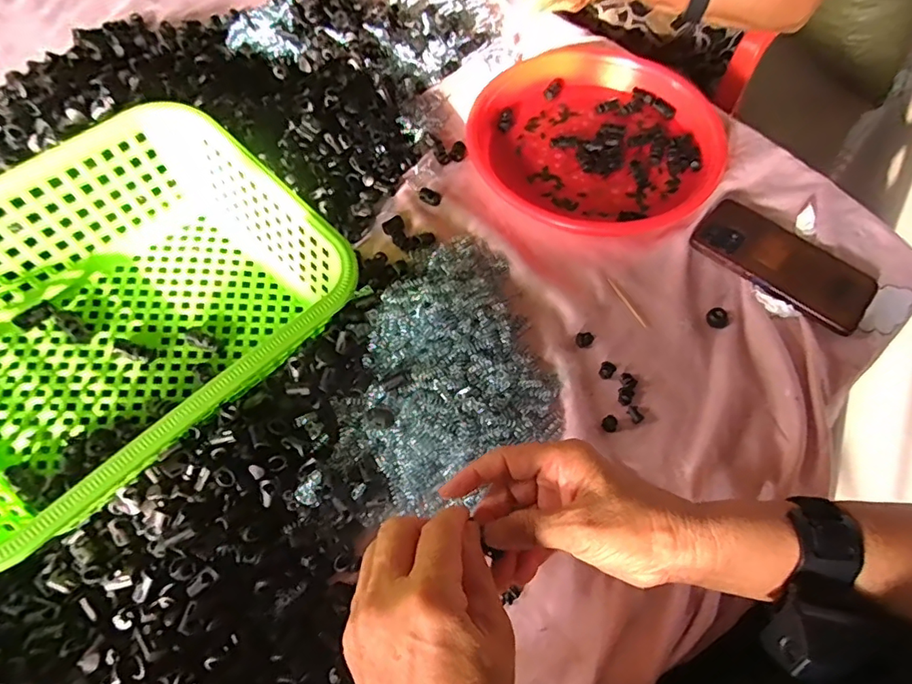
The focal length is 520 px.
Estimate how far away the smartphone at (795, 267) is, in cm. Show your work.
Edges: (702, 218), (865, 313)
Real span across the line of sight ≈ 17.6 cm
Span in pixels = sqrt((865 - 702)^2 + (313 - 218)^2) = 189 px
Depth = focal length * real span / span in pixels = 520 * 17.6 / 189 = 48.4 cm
